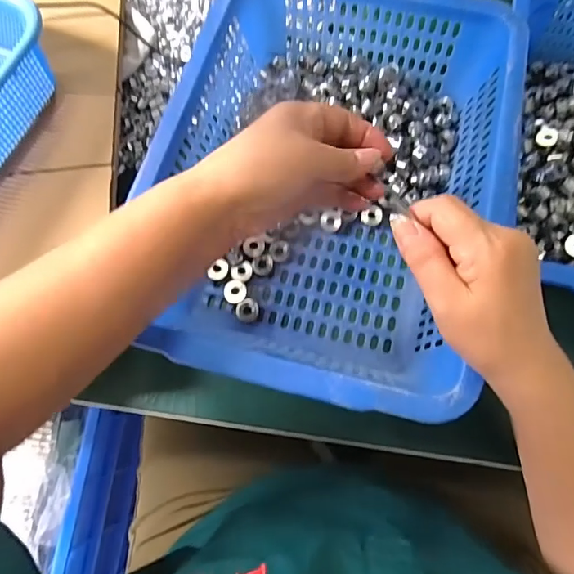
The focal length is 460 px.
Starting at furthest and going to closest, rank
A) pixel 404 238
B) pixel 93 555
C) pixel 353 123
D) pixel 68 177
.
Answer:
pixel 93 555 → pixel 68 177 → pixel 353 123 → pixel 404 238

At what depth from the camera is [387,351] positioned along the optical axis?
1.352 feet

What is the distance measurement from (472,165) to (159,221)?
268mm

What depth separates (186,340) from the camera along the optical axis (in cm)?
33.2

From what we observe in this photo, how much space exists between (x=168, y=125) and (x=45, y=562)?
689mm

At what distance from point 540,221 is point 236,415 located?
0.312 metres

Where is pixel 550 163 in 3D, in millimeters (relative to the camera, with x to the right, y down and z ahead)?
(236, -110, 394)

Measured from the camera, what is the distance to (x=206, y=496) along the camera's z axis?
0.507 metres

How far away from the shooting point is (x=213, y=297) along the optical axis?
1.443 feet

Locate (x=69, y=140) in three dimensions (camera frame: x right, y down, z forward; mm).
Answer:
(-196, -135, 424)

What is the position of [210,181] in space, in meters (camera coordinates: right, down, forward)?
(-0.043, -0.061, 0.264)

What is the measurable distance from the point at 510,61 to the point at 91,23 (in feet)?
1.305

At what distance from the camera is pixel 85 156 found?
0.419m

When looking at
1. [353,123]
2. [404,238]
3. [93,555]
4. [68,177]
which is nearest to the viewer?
[404,238]

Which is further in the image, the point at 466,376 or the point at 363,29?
the point at 363,29

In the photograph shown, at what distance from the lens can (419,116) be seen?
16.64 inches

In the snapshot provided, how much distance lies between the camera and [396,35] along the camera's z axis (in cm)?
41.9

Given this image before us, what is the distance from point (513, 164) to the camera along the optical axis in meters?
0.337

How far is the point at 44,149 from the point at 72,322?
24.5 cm

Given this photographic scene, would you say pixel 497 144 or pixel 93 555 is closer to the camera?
pixel 497 144

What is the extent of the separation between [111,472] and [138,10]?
28.62 inches

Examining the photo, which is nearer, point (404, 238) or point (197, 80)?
point (404, 238)

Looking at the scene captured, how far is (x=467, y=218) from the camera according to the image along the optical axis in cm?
25.8
